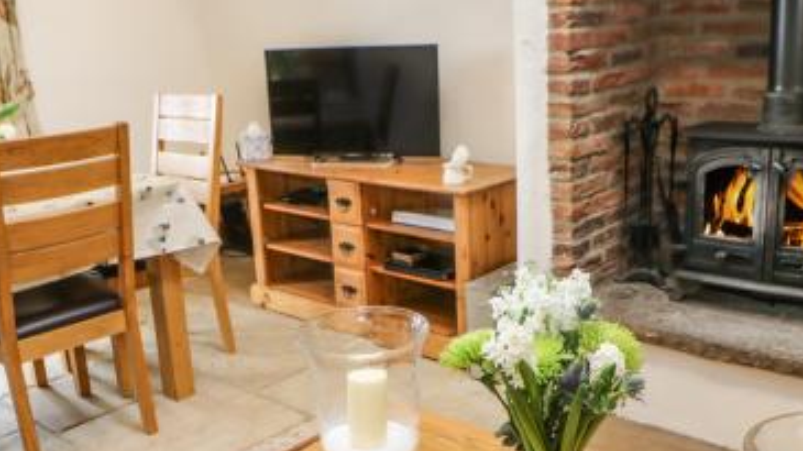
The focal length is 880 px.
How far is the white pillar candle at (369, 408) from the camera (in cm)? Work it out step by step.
Endpoints: (367, 366), (367, 450)
Actual span ≈ 14.0 cm
Span in the image = 450 - 366 = 84 px
Depth = focal length · actual span / span in the image = 880 · 14.0 / 84 = 146.7 cm
